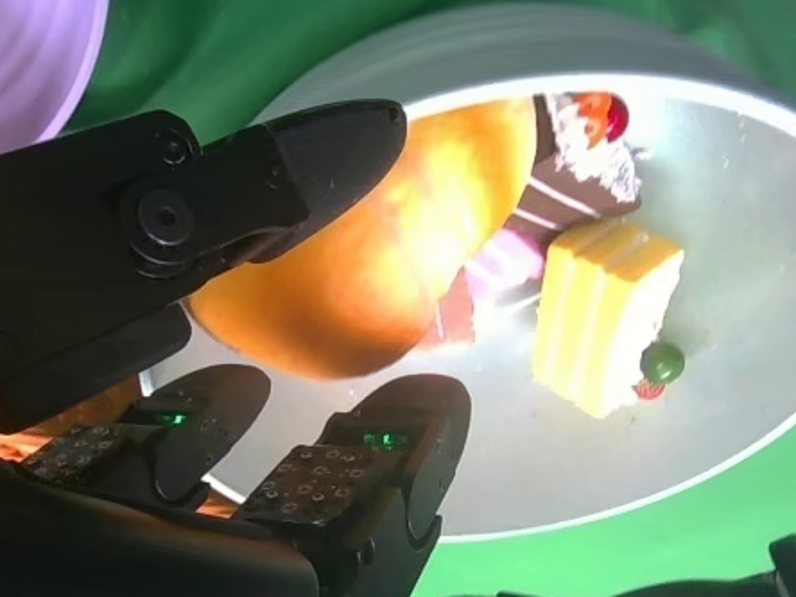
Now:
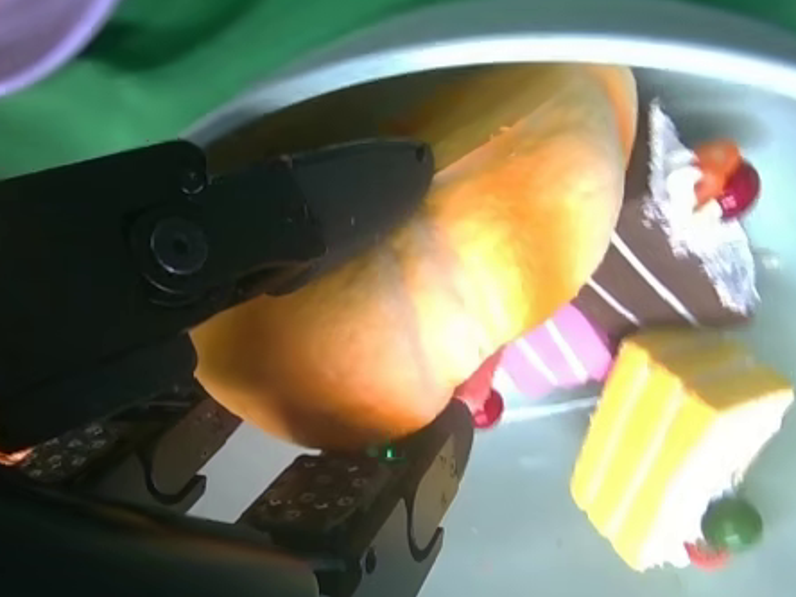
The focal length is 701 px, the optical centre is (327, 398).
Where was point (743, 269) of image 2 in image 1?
[626, 169]
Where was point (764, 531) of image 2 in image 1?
[686, 361]
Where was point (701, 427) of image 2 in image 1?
[624, 297]
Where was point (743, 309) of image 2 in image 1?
[632, 198]
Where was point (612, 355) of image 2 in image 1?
[543, 258]
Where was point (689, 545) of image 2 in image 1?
[635, 387]
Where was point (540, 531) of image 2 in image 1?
[518, 410]
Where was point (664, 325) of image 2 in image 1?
[577, 225]
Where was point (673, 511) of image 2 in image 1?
[616, 366]
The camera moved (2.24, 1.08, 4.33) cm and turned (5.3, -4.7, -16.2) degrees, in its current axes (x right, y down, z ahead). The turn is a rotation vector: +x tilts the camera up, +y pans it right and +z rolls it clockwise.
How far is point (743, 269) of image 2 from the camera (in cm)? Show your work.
Same point in image 1: (626, 169)
Lens distortion: small
Corrected for the turn = (626, 169) rotated by (-5.3, 4.7, 16.2) degrees = (734, 332)
Disparity in y = 332 - 269 = 63 px
Pixels from centre = 332 - 398 = -66 px
Depth = (focal length × move down - pixels from centre × move ahead) / disparity = (701 × 1.08 - (-66) × 4.33) / 63 = (757.08 - (-285.78)) / 63 = 1042.86 / 63 = 16.6 cm
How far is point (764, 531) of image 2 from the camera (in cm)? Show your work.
Same point in image 1: (686, 361)
Lens distortion: small
Corrected for the turn = (686, 361) rotated by (-5.3, 4.7, 16.2) degrees = (750, 540)
Disparity in x = 750 - 764 = -14 px
Pixels from centre = 750 - 327 = 423 px
Depth = (focal length × move right - pixels from centre × move ahead) / disparity = (701 × 2.24 - 423 × 4.33) / (-14) = (1570.24 - 1831.59) / (-14) = -261.35 / (-14) = 18.7 cm
